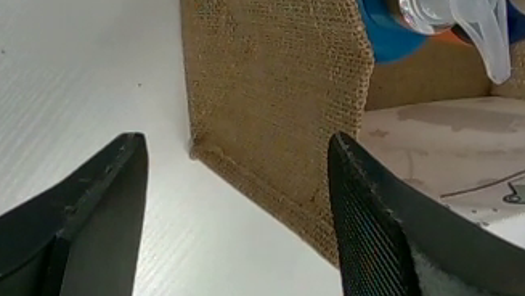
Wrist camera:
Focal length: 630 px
Moving straight along its axis, the tool tip reaches the level of the bag near 281,76 after 8.3cm.
The bag near 281,76 is positioned to the gripper's right.
